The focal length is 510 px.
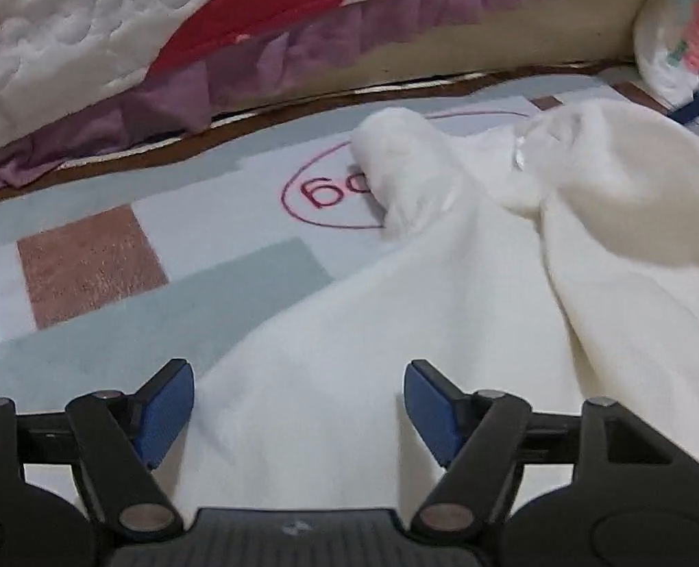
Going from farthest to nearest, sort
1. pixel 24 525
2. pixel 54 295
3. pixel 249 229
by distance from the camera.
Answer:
1. pixel 249 229
2. pixel 54 295
3. pixel 24 525

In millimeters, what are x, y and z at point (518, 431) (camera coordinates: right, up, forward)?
(32, -28, 89)

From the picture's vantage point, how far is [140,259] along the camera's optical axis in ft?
0.804

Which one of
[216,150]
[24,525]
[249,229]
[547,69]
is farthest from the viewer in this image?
[547,69]

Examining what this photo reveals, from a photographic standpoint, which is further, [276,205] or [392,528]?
[276,205]

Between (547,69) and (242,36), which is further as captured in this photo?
(547,69)

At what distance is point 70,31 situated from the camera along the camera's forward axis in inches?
8.91

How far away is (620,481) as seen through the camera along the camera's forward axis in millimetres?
69

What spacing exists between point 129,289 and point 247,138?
0.145 meters

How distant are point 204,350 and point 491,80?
1.263 ft

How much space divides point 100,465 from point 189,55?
28.1 cm

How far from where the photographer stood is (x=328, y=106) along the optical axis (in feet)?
1.207

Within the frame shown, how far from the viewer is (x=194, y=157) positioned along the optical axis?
12.03 inches

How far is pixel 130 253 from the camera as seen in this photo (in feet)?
0.809

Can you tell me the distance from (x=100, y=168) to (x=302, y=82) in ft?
0.509

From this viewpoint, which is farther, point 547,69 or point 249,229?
point 547,69

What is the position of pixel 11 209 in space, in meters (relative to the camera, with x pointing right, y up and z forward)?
(-0.196, 0.041, 0.249)

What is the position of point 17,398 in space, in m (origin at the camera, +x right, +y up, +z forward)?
(-0.141, -0.053, 0.182)

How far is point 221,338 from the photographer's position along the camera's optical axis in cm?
22.4

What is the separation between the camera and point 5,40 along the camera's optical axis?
0.671 feet

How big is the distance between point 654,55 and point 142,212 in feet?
2.286

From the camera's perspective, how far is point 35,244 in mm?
237

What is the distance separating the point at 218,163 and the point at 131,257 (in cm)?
9.2
